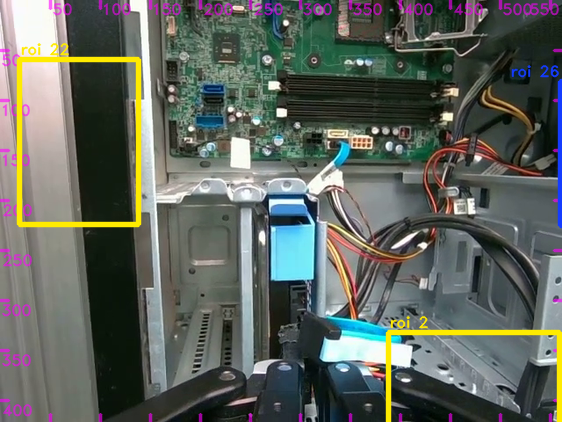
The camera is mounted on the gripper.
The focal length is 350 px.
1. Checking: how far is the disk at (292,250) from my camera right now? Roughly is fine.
around 16 centimetres
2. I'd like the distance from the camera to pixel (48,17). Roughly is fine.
around 27 centimetres
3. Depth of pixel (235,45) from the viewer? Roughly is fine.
around 28 centimetres
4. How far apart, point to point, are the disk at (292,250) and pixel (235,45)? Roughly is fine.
around 20 centimetres
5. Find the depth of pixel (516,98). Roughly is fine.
around 33 centimetres
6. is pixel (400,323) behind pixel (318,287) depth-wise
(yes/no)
yes
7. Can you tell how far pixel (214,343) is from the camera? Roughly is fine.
around 25 centimetres
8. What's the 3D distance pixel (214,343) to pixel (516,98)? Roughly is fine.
around 35 centimetres
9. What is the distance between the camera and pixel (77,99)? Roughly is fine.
around 13 centimetres
